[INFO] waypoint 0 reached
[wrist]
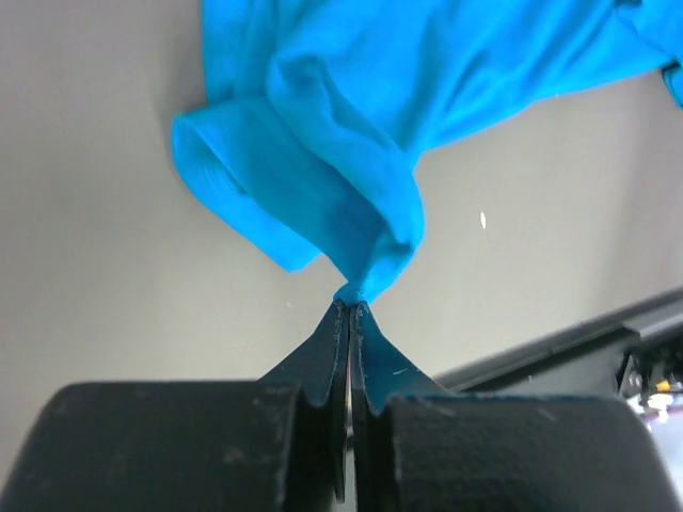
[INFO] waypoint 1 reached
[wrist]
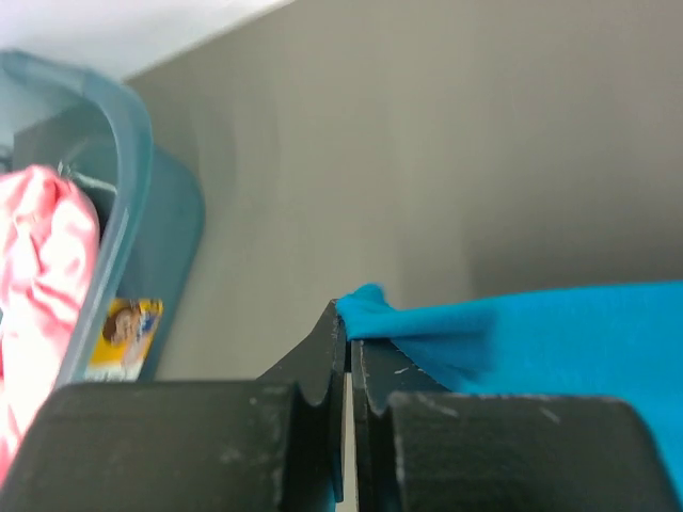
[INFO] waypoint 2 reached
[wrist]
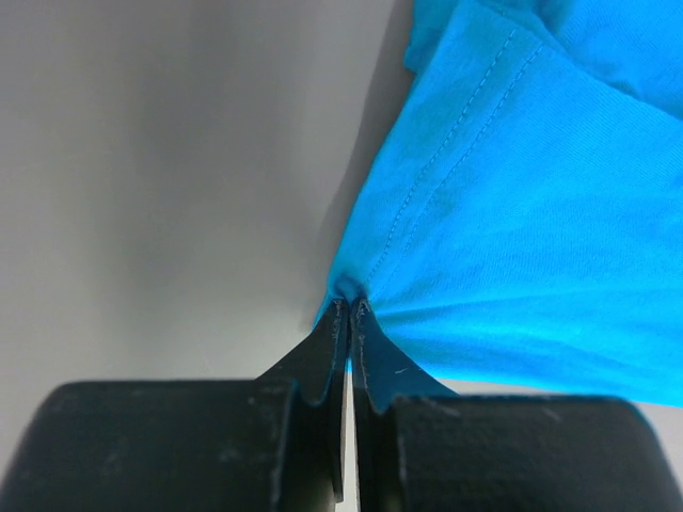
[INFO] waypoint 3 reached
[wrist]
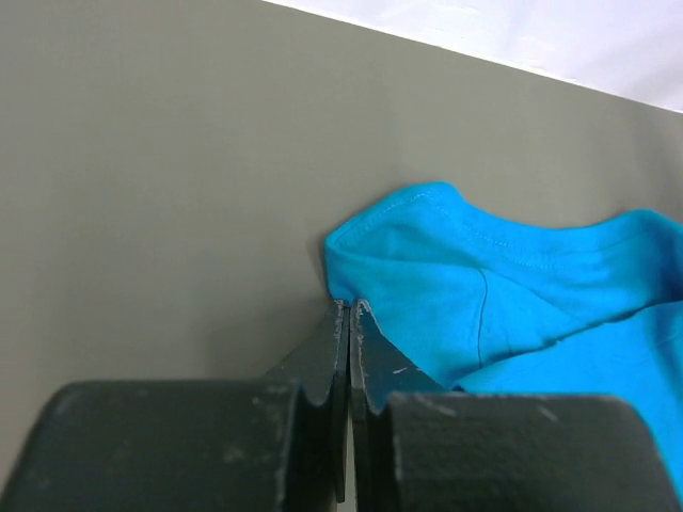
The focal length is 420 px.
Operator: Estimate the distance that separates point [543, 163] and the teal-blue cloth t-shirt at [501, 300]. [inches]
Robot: Roughly 3.9 inches in a straight line.
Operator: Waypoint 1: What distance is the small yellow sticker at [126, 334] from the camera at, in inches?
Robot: That's 10.0 inches.
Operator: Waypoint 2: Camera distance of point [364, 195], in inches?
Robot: 5.2 inches.
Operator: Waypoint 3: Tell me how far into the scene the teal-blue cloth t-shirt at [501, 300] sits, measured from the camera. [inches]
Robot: Its depth is about 7.3 inches.
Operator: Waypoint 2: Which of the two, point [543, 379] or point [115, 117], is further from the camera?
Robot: The farther one is point [543, 379].
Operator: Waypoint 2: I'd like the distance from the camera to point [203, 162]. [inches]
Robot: Roughly 4.9 inches.
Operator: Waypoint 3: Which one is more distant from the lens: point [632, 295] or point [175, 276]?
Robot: Point [632, 295] is deeper.
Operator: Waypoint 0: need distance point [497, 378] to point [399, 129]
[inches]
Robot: 9.5 inches or so.
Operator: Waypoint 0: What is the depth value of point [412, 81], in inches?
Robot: 7.7 inches from the camera.
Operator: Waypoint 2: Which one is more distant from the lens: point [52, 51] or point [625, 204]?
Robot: Point [625, 204].
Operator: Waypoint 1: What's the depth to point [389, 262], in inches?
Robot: Roughly 9.3 inches from the viewpoint.
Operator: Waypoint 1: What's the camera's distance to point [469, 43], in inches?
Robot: About 9.2 inches.
